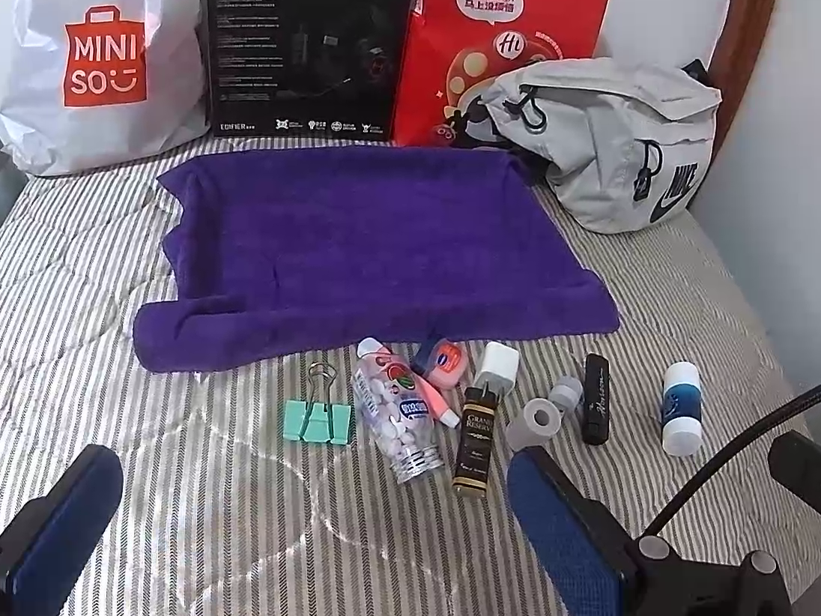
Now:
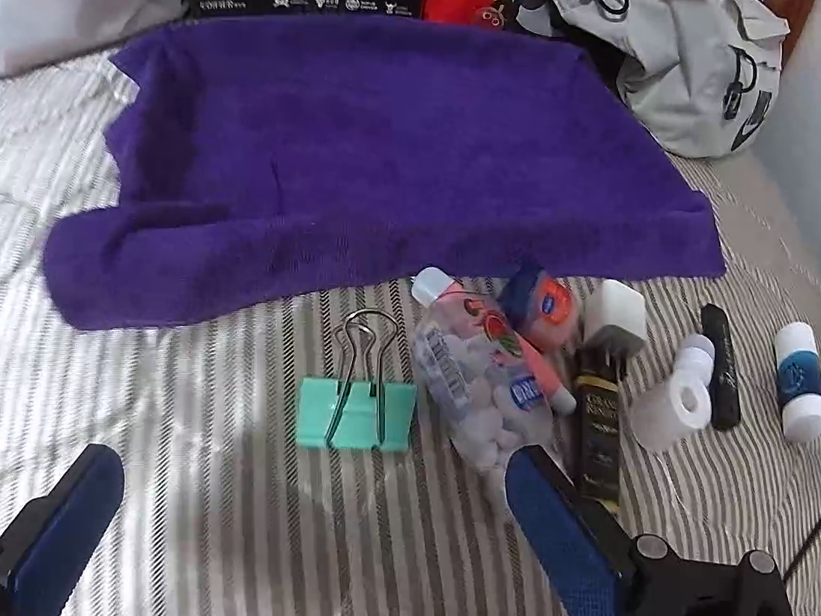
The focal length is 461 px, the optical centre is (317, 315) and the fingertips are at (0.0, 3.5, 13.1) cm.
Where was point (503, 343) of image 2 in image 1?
[400, 381]
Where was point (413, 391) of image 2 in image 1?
[350, 409]
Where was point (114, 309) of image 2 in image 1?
[177, 361]
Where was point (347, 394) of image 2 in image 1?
[311, 409]
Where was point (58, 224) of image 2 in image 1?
[140, 309]
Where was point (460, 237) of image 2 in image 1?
[397, 316]
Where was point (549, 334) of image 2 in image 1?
[443, 378]
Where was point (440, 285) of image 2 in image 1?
[374, 348]
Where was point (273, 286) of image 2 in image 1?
[272, 350]
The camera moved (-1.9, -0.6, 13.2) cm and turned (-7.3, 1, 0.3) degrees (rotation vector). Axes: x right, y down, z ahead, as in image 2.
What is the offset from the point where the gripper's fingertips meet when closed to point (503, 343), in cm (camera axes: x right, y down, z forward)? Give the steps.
Same point in image 1: (400, 381)
Lens distortion: small
Corrected for the turn = (400, 381) rotated by (7.3, -1, -0.3) degrees = (391, 321)
Parallax in x = 391 - 503 = -112 px
Pixels from centre = 391 - 317 = 74 px
Depth = (focal length * move right - pixels from centre * move ahead) / parallax = (461 * (-1.9) - 74 * 13.2) / (-112) = (-875.9 - 976.8) / (-112) = -1852.7 / (-112) = 16.5 cm
Right of the camera: about 7.1 cm
Down from the camera: about 1.0 cm
Offset = (right, down, depth) - fingertips = (7.1, 1.0, 16.5) - (0.0, 3.5, 13.1) = (7.1, -2.5, 3.4) cm
Between the fingers? no
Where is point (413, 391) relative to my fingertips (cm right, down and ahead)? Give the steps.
Same point in image 1: (350, 409)
Lens distortion: small
Corrected for the turn = (350, 409) rotated by (7.3, -1, -0.3) degrees = (342, 349)
Parallax in x = 342 - 413 = -71 px
Pixels from centre = 342 - 317 = 25 px
Depth = (focal length * move right - pixels from centre * move ahead) / parallax = (461 * (-1.9) - 25 * 13.2) / (-71) = (-875.9 - 330) / (-71) = -1205.9 / (-71) = 17.0 cm
Right of the camera = (x - centre x) * depth / focal length = (413 - 317) * 17.0 / 461 = 3.5 cm
Down from the camera = (y - centre y) * depth / focal length = (391 - 315) * 17.0 / 461 = 2.8 cm
Offset = (right, down, depth) - fingertips = (3.5, 2.8, 17.0) - (0.0, 3.5, 13.1) = (3.5, -0.7, 3.9) cm
Between the fingers? no
